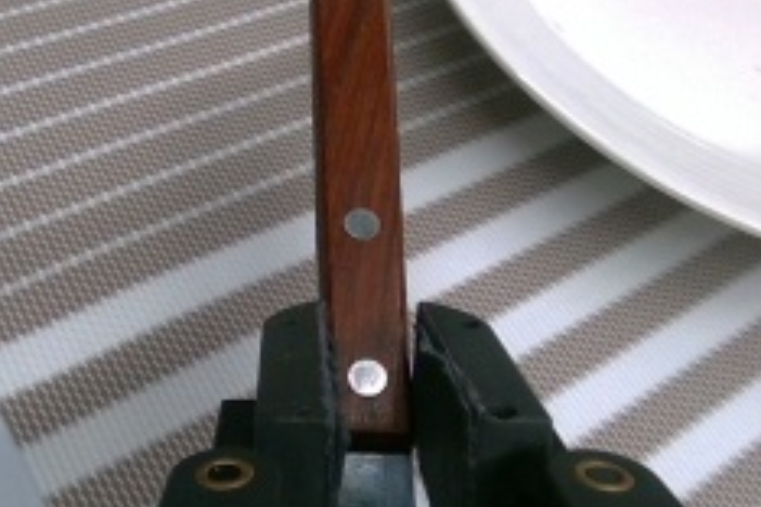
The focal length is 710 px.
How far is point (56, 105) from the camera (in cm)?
17.5
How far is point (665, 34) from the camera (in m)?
0.210
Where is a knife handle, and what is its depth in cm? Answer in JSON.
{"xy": [349, 14], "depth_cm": 11.6}
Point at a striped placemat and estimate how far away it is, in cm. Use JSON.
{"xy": [76, 63], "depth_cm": 18.1}
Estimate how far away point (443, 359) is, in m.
0.088
